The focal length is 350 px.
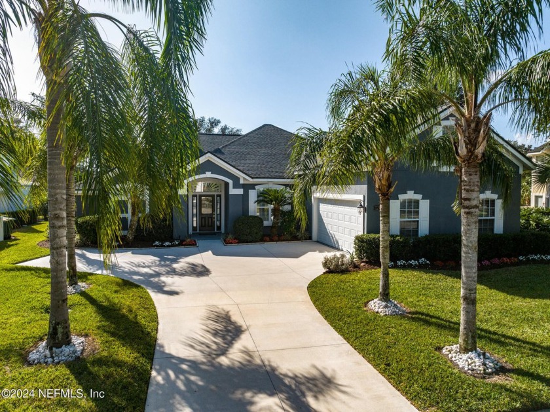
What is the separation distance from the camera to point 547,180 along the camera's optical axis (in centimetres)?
1584

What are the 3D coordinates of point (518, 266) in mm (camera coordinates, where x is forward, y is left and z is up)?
(11633, -8211, -2050)

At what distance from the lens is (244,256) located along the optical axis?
43.5 feet

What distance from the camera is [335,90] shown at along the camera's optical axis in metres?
8.06

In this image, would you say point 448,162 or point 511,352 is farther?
point 448,162

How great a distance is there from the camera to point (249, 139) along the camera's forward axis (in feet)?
69.8

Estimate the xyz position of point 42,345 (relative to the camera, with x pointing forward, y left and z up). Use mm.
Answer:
(5504, 3707, -2221)

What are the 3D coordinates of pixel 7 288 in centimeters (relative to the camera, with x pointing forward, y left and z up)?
(870, 674, -208)

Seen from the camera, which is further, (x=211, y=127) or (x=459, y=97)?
(x=211, y=127)

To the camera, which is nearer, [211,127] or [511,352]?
[511,352]

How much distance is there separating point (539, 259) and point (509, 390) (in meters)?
10.3

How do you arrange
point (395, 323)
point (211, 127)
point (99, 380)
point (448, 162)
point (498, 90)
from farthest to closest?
point (211, 127) > point (448, 162) > point (395, 323) > point (498, 90) > point (99, 380)

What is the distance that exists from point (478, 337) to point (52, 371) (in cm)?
691

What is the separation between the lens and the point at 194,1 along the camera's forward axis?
5.00m

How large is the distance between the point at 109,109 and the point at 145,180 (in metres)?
1.48

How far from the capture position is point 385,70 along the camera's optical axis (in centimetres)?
627

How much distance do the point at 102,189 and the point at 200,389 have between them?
9.48ft

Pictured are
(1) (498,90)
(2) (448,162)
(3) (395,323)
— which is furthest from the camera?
(2) (448,162)

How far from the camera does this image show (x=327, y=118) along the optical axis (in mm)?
8555

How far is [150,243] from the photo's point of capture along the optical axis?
608 inches

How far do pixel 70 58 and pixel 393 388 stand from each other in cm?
602

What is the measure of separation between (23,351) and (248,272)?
627 centimetres

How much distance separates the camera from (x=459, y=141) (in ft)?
18.0
